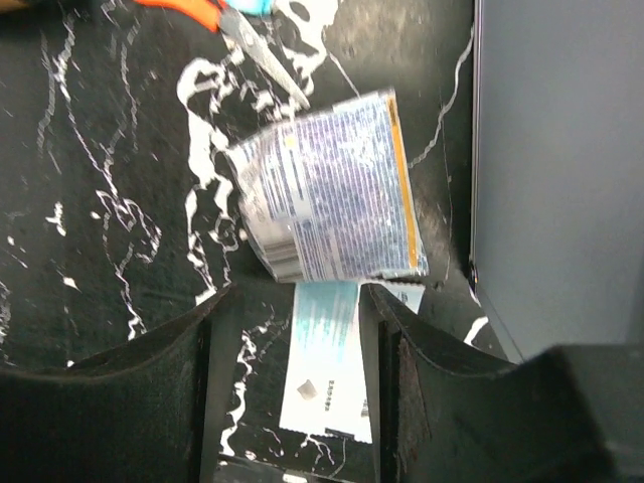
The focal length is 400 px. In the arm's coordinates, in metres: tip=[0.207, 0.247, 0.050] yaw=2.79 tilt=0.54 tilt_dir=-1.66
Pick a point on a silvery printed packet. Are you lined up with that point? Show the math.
Silvery printed packet: pixel (327, 201)
Spot straight below the gripper: (310, 266)
Offset right in the picture ~ 0.008 m
Offset up in the picture ~ 0.028 m
Picture right, in the arm's axes = (cos(yaw), sin(yaw)) = (cos(2.79), sin(2.79)) = (-0.939, 0.344)
Picture up, in the arm's axes = (-sin(yaw), cos(yaw)) = (-0.344, -0.939)
Move = offset right * picture right + offset up * picture up = 0.008 * (-0.939, 0.344) + 0.028 * (-0.344, -0.939) = (-0.017, -0.024) m
Goal = tip + move = (0.207, 0.247) + (-0.017, -0.024) = (0.190, 0.223) m
Length of the move = sqrt((-0.017)**2 + (-0.024)**2) = 0.029 m
Lined up (within 0.02 m)? 0.029 >= 0.02, so no
